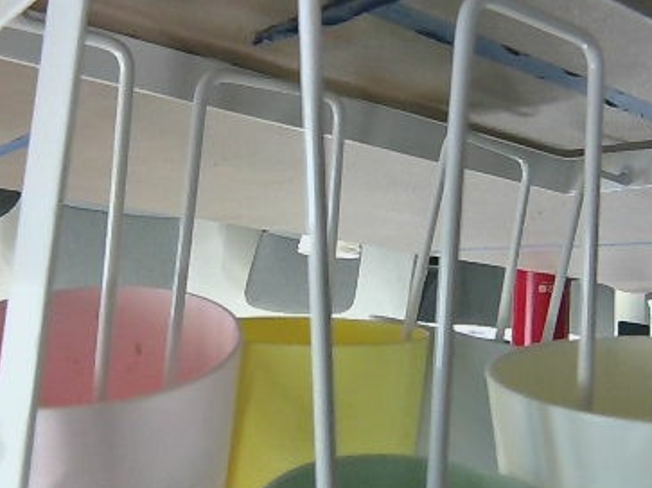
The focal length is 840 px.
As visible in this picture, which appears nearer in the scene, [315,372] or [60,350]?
[315,372]

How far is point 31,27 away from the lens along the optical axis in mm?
185

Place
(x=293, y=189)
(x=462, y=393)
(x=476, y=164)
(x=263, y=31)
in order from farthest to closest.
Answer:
(x=293, y=189) → (x=476, y=164) → (x=462, y=393) → (x=263, y=31)

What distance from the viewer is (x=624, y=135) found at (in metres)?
0.291

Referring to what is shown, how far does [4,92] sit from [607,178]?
220 mm

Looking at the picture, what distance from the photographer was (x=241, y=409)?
228 millimetres

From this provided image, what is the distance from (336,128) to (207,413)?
9.1 centimetres

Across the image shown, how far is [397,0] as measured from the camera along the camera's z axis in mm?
187

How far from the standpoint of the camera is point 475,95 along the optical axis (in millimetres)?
257

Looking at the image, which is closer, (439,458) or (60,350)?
(439,458)

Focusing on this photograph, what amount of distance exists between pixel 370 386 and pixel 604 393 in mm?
63

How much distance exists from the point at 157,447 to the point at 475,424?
0.401 feet

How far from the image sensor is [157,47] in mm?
230

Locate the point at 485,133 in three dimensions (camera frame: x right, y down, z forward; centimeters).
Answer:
(5.8, -4.0, 30.2)

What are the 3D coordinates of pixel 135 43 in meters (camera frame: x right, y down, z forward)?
(-0.052, -0.054, 0.225)

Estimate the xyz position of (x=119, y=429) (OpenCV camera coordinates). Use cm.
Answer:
(-4.3, 3.9, 17.8)

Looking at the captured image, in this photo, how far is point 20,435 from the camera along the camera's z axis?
0.136 metres

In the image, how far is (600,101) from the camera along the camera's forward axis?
0.584ft

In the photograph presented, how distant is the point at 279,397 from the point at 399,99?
10.4 cm

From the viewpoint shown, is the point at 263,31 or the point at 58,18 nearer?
the point at 58,18

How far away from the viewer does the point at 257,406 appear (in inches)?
8.97

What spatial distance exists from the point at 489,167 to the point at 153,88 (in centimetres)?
13.4

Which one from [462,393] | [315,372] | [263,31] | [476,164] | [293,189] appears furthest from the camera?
[293,189]
